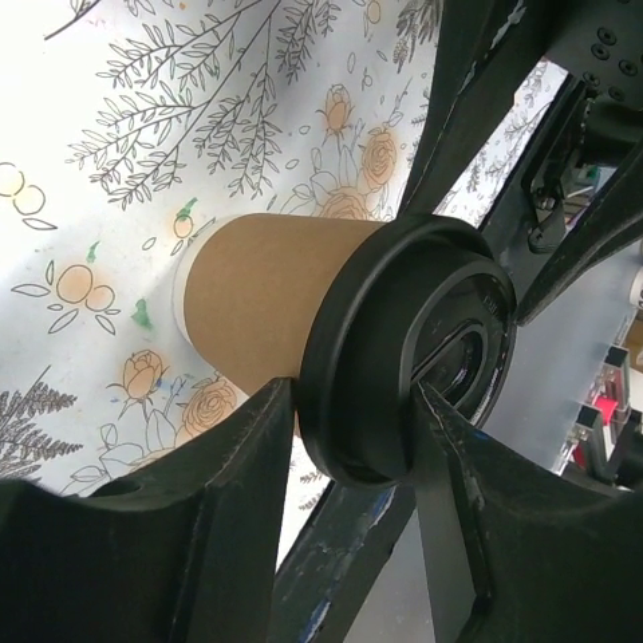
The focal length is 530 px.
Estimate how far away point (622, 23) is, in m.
0.143
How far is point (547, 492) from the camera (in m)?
0.071
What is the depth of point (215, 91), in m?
0.186
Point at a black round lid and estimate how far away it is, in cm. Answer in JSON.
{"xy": [419, 307], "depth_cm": 13.2}
